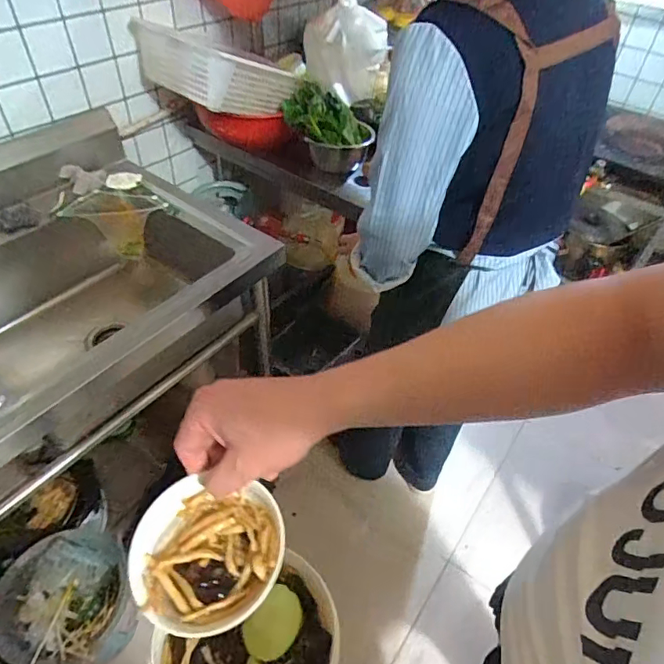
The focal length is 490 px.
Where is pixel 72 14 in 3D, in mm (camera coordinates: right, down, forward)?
(-564, -691, 1093)

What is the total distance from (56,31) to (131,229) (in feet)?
1.432

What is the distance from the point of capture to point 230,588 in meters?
0.377

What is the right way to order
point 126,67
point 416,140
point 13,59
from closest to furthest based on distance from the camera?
point 416,140 < point 13,59 < point 126,67

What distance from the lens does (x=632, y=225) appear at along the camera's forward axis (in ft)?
7.546

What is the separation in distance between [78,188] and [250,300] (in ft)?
1.614

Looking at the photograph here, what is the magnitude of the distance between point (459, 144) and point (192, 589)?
1.924ft

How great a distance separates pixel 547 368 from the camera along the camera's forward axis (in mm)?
381

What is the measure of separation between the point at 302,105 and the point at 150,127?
0.442m

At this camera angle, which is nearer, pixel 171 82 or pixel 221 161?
pixel 171 82

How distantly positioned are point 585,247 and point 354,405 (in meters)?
2.172

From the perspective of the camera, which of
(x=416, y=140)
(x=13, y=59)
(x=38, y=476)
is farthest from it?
(x=13, y=59)

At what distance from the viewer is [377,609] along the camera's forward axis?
54.64 inches

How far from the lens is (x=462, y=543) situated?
4.930ft

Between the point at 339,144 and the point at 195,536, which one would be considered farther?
the point at 339,144

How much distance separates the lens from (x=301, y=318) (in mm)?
1569

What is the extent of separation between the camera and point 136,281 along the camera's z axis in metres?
1.332

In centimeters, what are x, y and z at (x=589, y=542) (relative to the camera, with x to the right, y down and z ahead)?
(17.6, 14.4, 33.3)

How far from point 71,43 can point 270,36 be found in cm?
72.5

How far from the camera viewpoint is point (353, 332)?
162.8 cm

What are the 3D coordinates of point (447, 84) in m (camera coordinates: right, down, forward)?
(0.148, -0.316, 0.631)

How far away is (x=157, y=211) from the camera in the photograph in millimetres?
1203

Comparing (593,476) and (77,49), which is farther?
(593,476)
